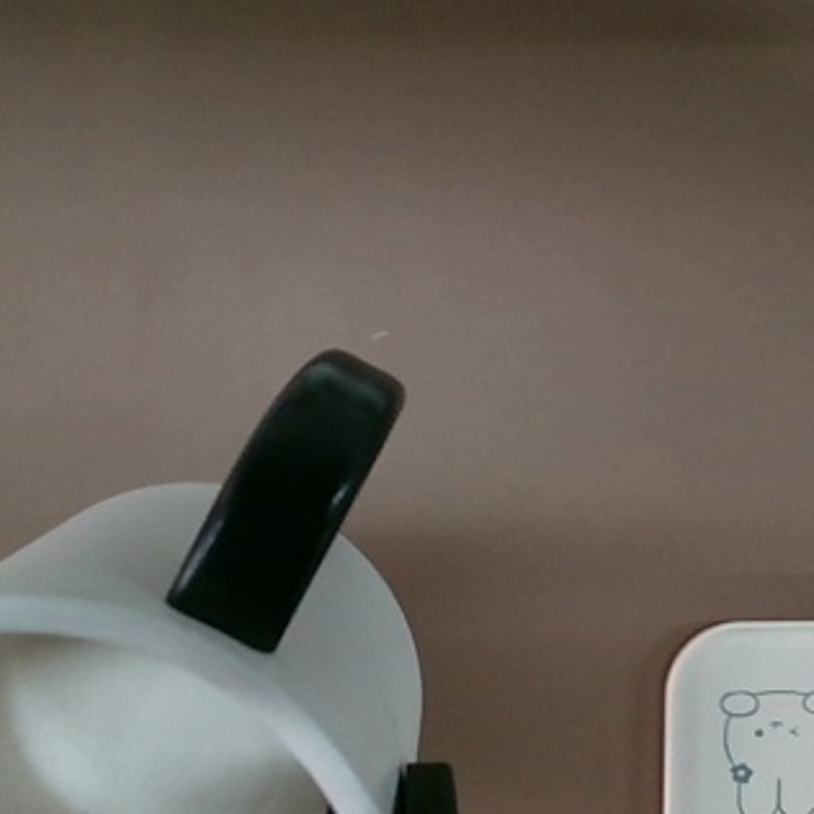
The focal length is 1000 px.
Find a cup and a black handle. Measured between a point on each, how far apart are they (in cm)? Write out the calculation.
Cup: pixel (24, 748), depth ~ 19.2 cm
Black handle: pixel (292, 485), depth ~ 14.3 cm
Difference in the image plane ~ 8.0 cm
Depth difference = 19.2 - 14.3 = 4.9 cm
Total distance = sqrt(difference in the image plane**2 + depth difference**2) = sqrt(8.0**2 + 4.9**2) = 9.4 cm
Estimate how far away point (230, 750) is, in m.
0.207
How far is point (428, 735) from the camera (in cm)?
45.4
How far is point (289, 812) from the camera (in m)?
0.211
